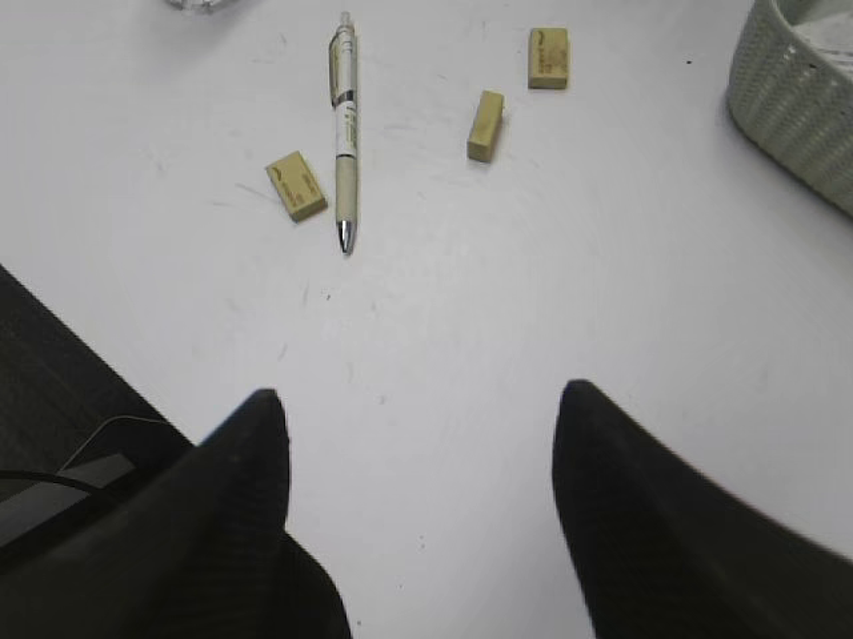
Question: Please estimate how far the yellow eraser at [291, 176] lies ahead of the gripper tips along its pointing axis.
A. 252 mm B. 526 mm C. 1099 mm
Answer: A.

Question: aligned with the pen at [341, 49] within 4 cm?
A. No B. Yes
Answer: A.

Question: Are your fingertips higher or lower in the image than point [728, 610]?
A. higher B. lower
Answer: A.

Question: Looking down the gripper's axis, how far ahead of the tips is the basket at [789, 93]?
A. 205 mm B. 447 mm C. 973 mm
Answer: A.

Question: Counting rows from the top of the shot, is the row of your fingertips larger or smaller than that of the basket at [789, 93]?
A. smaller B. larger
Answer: B.

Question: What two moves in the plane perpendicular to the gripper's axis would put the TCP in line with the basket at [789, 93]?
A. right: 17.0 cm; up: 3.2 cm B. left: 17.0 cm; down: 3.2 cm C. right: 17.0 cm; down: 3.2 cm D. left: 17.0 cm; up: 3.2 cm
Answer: A.

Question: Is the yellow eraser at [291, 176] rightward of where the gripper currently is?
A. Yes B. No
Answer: B.

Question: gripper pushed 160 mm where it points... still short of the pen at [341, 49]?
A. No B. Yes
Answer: B.

